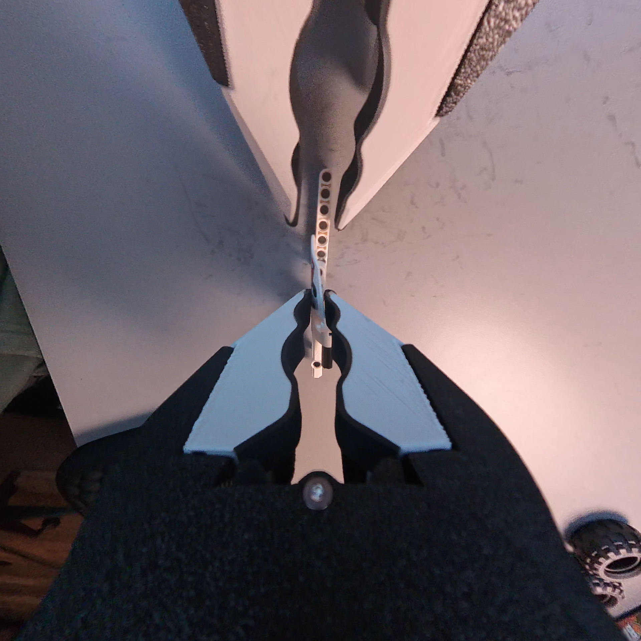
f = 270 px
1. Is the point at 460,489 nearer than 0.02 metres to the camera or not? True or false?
False
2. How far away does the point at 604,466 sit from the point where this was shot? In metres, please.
Roughly 0.221 metres from the viewpoint.
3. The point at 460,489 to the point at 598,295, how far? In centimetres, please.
Somewhere around 18.8 centimetres.
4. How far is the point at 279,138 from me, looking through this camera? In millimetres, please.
95 millimetres or so.
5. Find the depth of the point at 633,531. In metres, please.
About 0.231 metres.
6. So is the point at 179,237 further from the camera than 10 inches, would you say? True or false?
False
